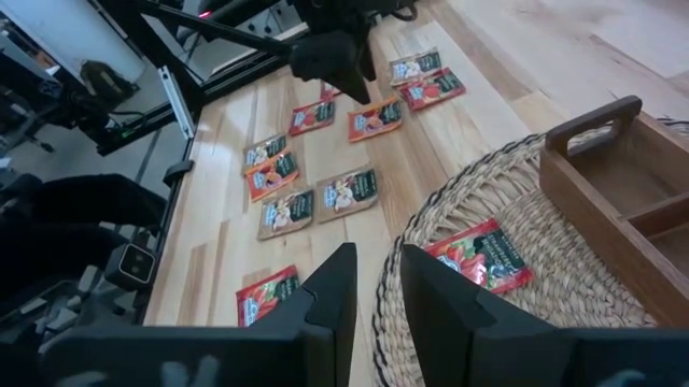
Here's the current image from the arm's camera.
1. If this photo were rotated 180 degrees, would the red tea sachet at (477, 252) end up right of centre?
no
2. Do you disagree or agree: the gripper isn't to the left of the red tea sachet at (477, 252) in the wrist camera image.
disagree
